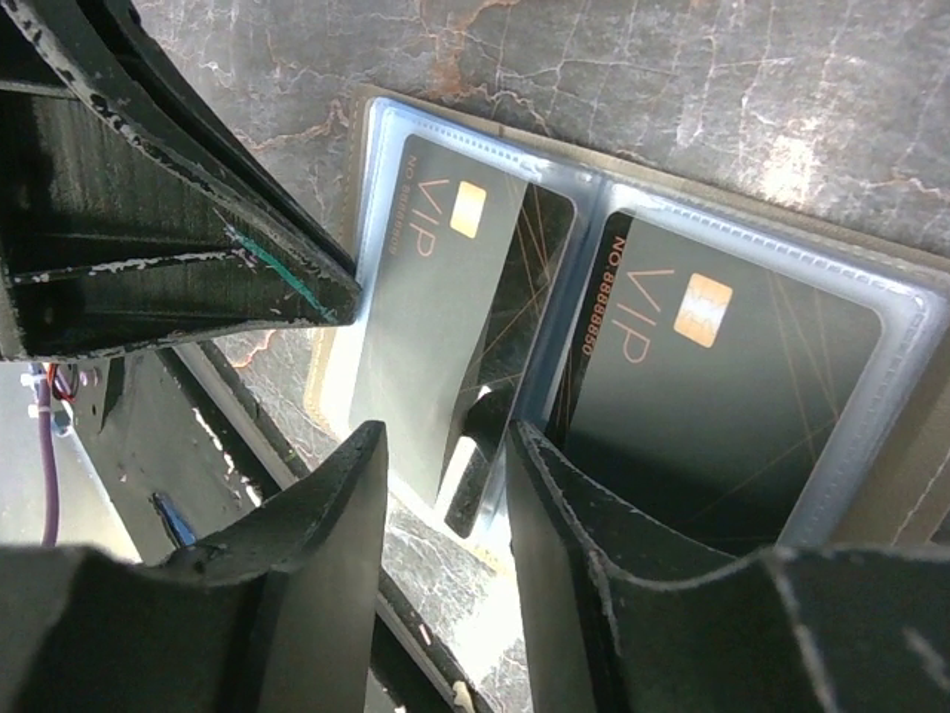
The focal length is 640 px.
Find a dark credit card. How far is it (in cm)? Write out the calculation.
Location: (716, 363)
Edge pixels: (574, 336), (826, 442)
Apparent span = sqrt((826 - 574)**2 + (442 - 336)**2) = 273 px
Physical span ~ 4.9 cm
Distance = focal length * physical span / apparent span = 640 * 4.9 / 273 = 11.5 cm
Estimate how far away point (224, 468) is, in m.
0.27
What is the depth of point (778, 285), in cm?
10.4
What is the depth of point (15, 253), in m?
0.13
